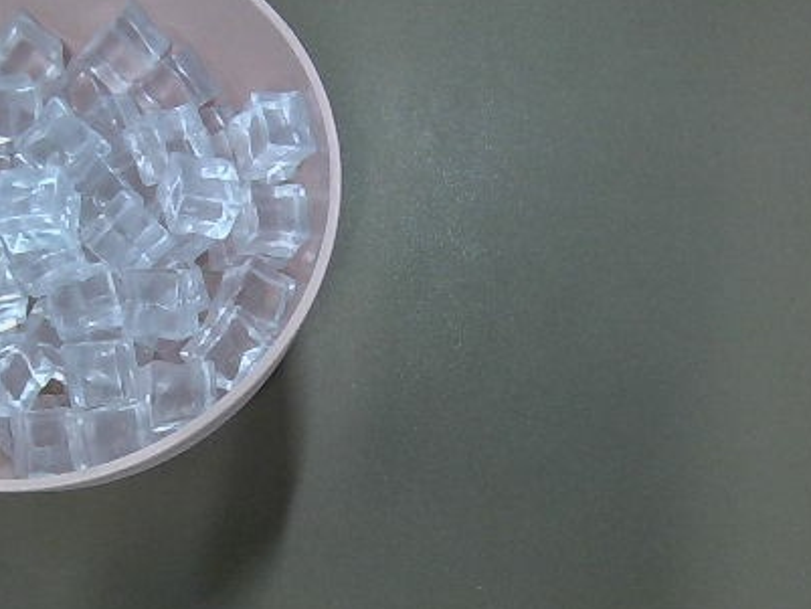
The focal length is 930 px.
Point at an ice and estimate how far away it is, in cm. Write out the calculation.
Pixel: (128, 47)
Edges: (96, 78), (153, 24)
Size in the image = √((153 − 96)² + (78 − 24)²) = 79 px
Real size ≈ 3.0 cm
Depth = focal length × real size / size in the image = 930 × 3.0 / 79 = 35.3 cm
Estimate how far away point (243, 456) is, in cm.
37.4
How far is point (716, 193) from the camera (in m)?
0.393
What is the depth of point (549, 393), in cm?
37.5
